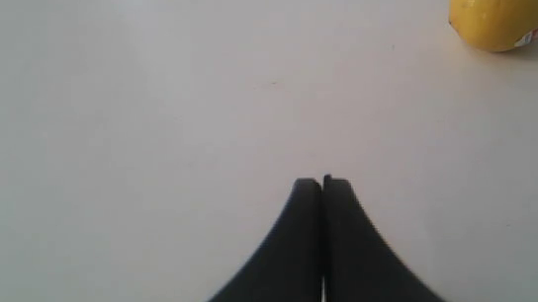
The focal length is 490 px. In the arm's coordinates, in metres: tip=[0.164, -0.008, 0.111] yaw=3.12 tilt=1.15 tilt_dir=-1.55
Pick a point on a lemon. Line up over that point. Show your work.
Lemon: at (501, 6)
Spot straight below the gripper: below the picture
Gap right in the picture ≈ 0.099 m
Gap up in the picture ≈ 0.170 m
Picture right, in the arm's axes = (cos(yaw), sin(yaw)) = (cos(3.12), sin(3.12)) = (-1.000, 0.022)
Picture up, in the arm's axes = (-sin(yaw), cos(yaw)) = (-0.022, -1.000)
Move = gap right × picture right + gap up × picture up = 0.099 × (-1.000, 0.022) + 0.170 × (-0.022, -1.000) = (-0.103, -0.168) m
Target = tip + move = (0.164, -0.008) + (-0.103, -0.168) = (0.061, -0.176) m
Length of the move = √((-0.103)² + (-0.168)²) = 0.197 m
Already lined up (within 0.02 m)? 0.197 ≥ 0.02, so no
